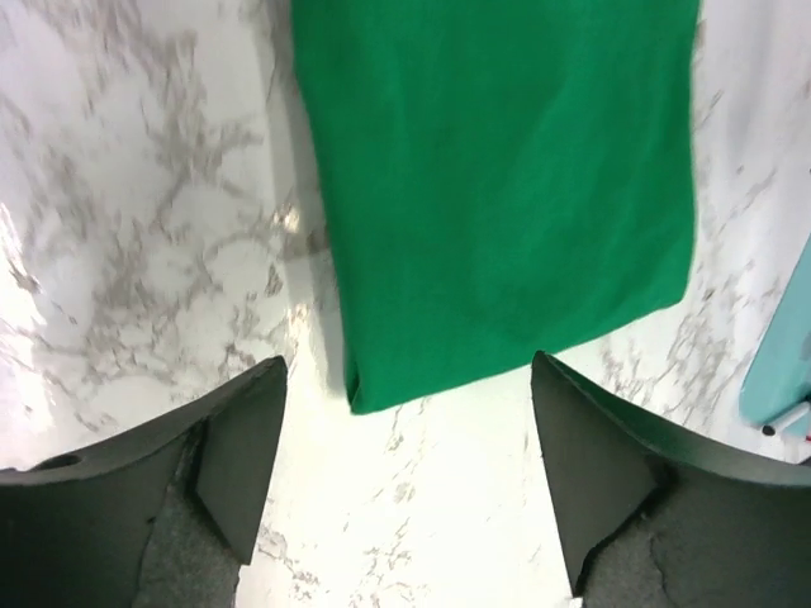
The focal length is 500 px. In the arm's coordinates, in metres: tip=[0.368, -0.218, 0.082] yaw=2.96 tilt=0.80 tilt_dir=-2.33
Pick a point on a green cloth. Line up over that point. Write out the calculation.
Green cloth: at (502, 142)
Where the gripper would land: (348, 330)
Offset right in the picture ≈ 0.066 m
Offset up in the picture ≈ 0.070 m
Picture right, in the arm's axes = (cos(yaw), sin(yaw)) = (cos(2.96), sin(2.96)) = (-0.984, 0.181)
Picture up, in the arm's axes = (-sin(yaw), cos(yaw)) = (-0.181, -0.984)
Move = offset right * picture right + offset up * picture up = 0.066 * (-0.984, 0.181) + 0.070 * (-0.181, -0.984) = (-0.078, -0.057) m
Target = tip + move = (0.368, -0.218) + (-0.078, -0.057) = (0.290, -0.275) m
Length of the move = sqrt((-0.078)^2 + (-0.057)^2) = 0.097 m
Lined up to begin with (within 0.02 m)? 0.097 >= 0.02, so no
